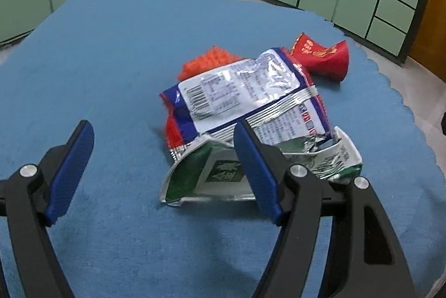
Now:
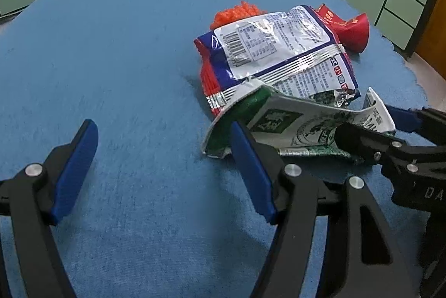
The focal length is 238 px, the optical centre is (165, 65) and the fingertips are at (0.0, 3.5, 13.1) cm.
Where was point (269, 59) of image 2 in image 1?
[232, 112]
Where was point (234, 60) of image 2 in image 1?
[197, 114]
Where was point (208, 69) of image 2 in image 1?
[172, 123]
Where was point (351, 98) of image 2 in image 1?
[321, 141]
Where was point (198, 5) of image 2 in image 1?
[174, 47]
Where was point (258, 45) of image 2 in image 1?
[222, 98]
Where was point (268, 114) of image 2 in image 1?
[218, 165]
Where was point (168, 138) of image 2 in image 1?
[133, 188]
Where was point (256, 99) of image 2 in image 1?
[200, 154]
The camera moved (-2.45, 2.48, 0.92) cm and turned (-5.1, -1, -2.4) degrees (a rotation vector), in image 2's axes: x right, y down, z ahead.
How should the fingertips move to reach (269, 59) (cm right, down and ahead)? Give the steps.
Match in image 1: (232, 112)
Lens distortion: too large to triangulate
Depth ≈ 15.8 cm
Right of the camera ≈ 7.4 cm
Down from the camera ≈ -0.4 cm
From the fingertips = (right, down, depth) - fingertips = (7.4, -0.4, 15.8) - (0.0, 3.5, 13.1) = (7.4, -3.9, 2.7) cm
Would closing now pinch that exact spot? no
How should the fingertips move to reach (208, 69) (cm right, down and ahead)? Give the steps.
Match in image 1: (172, 123)
Lens distortion: small
With the camera's turn undone = (172, 123) rotated by (5.1, 1, 2.4) degrees = (174, 101)
Parallax in x = 174 - 208 = -34 px
Pixels from centre = 174 - 165 = 9 px
Depth = (focal length · move right - pixels from centre · move ahead) / parallax = (238 · (-2.45) - 9 · 0.92) / (-34) = (-583.1 - 8.28) / (-34) = -591.38 / (-34) = 17.4 cm
Right of the camera = (x - centre x) · depth / focal length = (208 - 165) · 17.4 / 238 = 3.1 cm
Down from the camera = (y - centre y) · depth / focal length = (69 - 65) · 17.4 / 238 = 0.3 cm
From the fingertips = (right, down, depth) - fingertips = (3.1, 0.3, 17.4) - (0.0, 3.5, 13.1) = (3.1, -3.2, 4.3) cm
Would closing now pinch that exact spot? no
